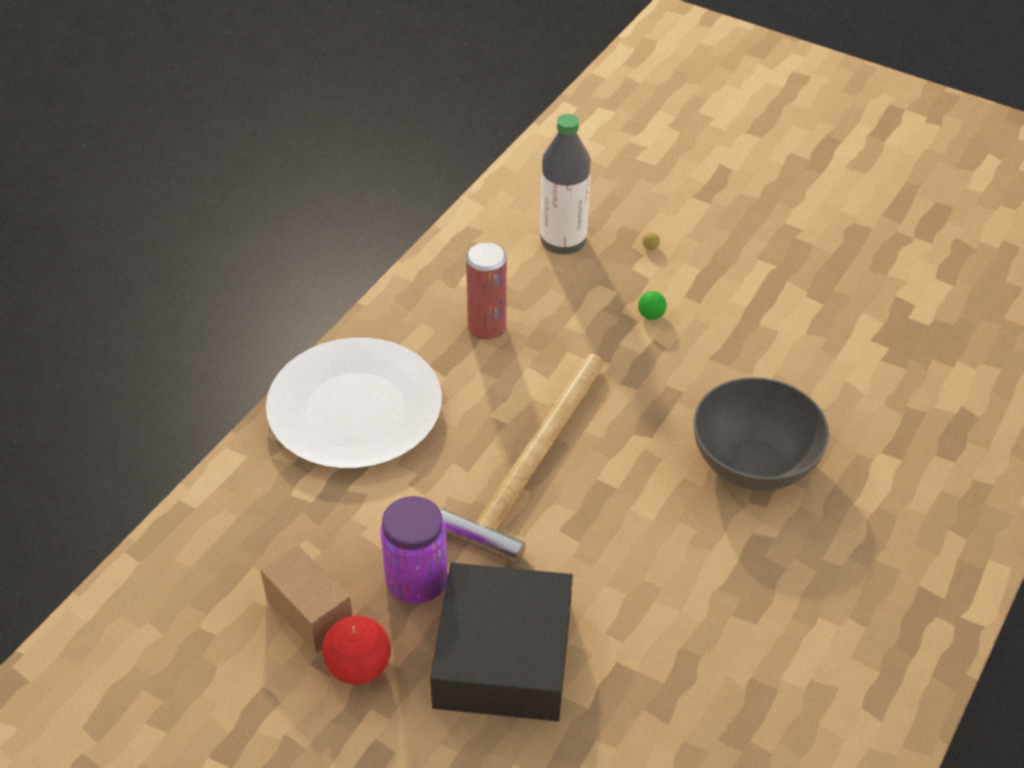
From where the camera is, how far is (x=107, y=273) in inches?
116.03

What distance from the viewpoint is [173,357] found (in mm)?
2786

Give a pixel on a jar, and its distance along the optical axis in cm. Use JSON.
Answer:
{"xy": [414, 549], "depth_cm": 157.7}

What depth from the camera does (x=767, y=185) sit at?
2168 millimetres

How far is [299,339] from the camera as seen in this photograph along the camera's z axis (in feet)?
9.25

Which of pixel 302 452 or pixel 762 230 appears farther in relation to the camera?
pixel 762 230

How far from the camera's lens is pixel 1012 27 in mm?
3565

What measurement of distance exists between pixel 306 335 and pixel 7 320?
1.963ft

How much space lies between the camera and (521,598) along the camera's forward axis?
1.58 metres

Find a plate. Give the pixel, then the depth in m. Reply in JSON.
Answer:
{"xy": [353, 402], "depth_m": 1.861}

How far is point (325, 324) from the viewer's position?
112.16 inches

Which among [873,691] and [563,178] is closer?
[873,691]

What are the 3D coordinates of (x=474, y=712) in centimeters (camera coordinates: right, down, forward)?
(-4.1, 35.6, 155.7)

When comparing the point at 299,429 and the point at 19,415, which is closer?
the point at 299,429

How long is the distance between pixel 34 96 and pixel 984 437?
2.41m

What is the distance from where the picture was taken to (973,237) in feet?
6.86

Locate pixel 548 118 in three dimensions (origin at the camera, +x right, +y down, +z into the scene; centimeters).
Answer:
(5.8, -42.1, 227.9)

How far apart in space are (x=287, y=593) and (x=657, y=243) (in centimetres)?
78.1

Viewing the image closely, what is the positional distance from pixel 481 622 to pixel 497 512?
0.19 m
